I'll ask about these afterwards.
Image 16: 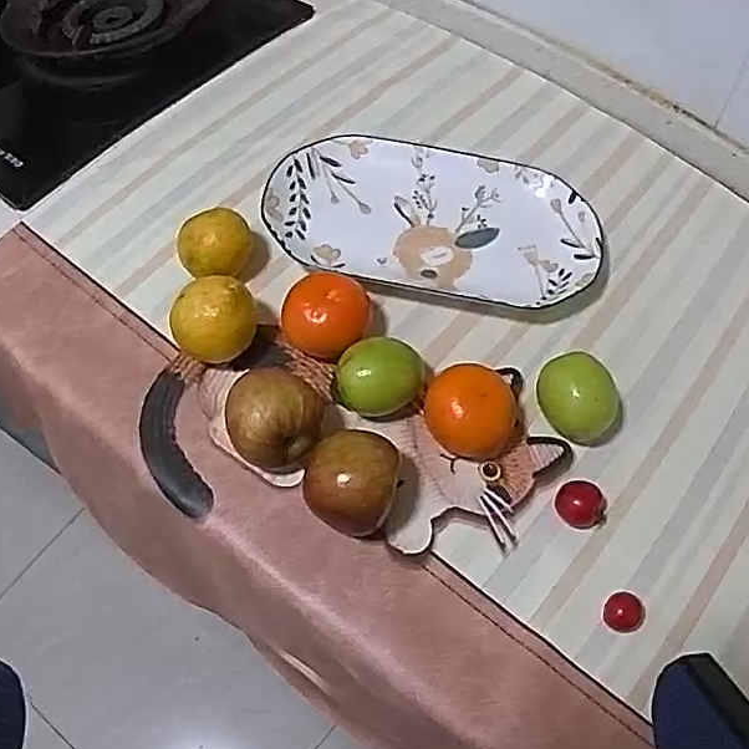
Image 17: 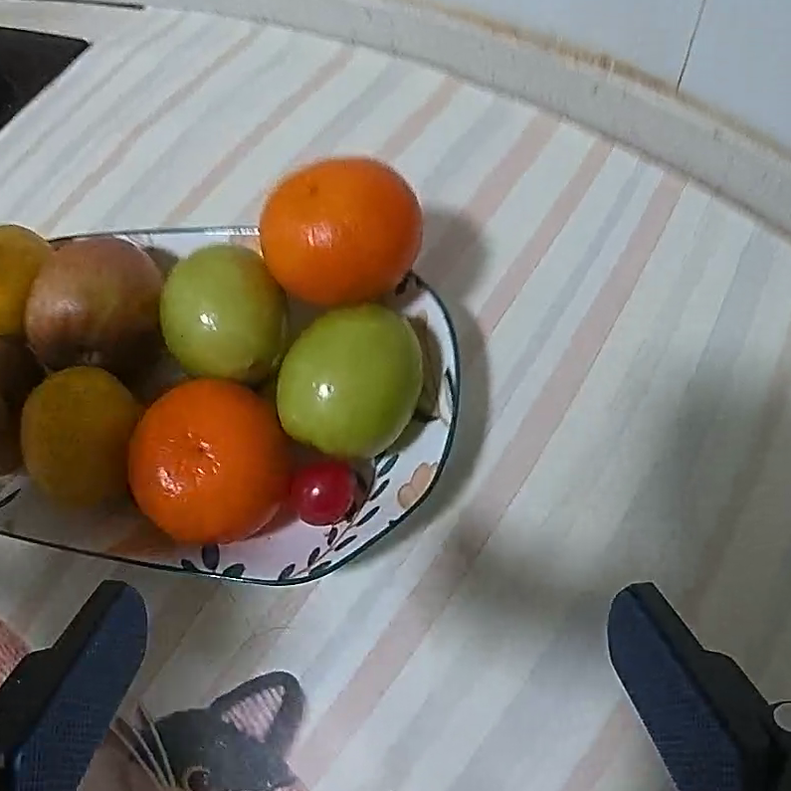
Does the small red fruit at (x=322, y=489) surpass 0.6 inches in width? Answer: Yes
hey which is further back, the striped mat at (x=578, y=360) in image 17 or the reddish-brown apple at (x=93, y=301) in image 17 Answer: The striped mat
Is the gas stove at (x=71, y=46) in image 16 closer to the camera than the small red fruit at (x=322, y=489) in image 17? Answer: No
